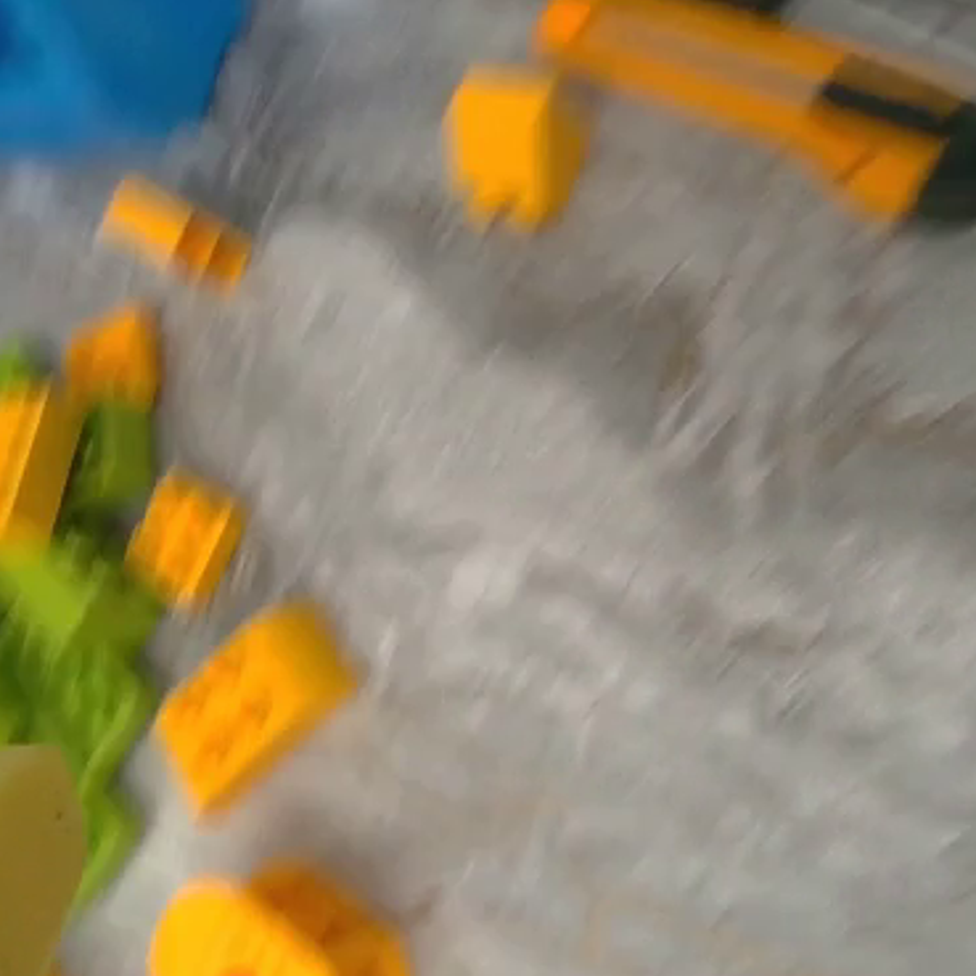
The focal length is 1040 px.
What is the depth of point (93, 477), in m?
0.334
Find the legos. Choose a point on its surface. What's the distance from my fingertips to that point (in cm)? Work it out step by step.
Where the fingertips would meet: at (584, 783), depth ≈ 9.3 cm
Legos: at (255, 694), depth ≈ 29.0 cm
Forward = object depth - fingertip depth = 29.0 - 9.3 = 19.7 cm
Right of the fingertips ≈ -9.0 cm
Down from the fingertips ≈ 5.0 cm
Distance = sqrt(forward^2 + right^2 + down^2) = sqrt(19.7^2 + (-9.0)^2 + 5.0^2) = 22.2 cm
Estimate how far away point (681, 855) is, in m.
0.254
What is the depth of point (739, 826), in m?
0.250
